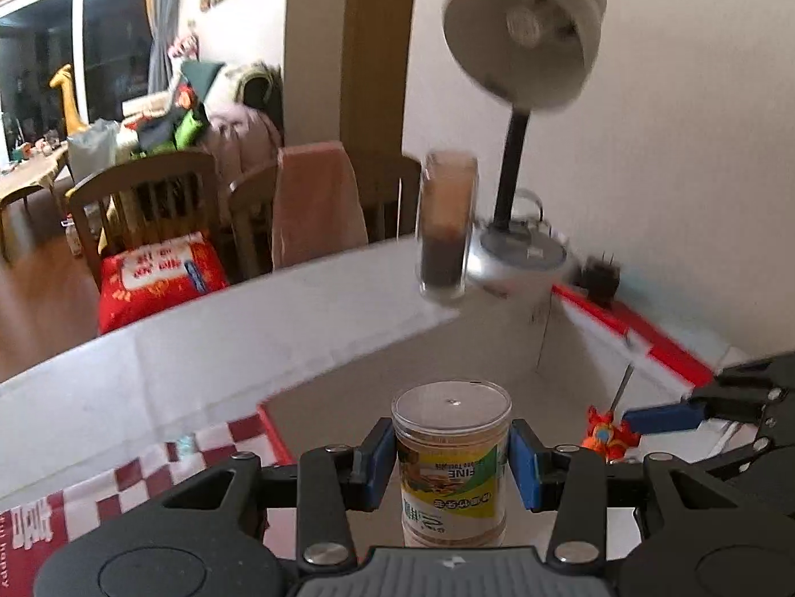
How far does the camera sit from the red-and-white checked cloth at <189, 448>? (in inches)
Roughly 12.2 inches.

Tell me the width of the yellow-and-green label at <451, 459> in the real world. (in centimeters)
About 3.1 centimeters across.

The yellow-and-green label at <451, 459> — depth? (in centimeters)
That's 12.0 centimeters.

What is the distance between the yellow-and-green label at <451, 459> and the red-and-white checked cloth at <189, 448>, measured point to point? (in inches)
Somewhere around 12.0 inches.

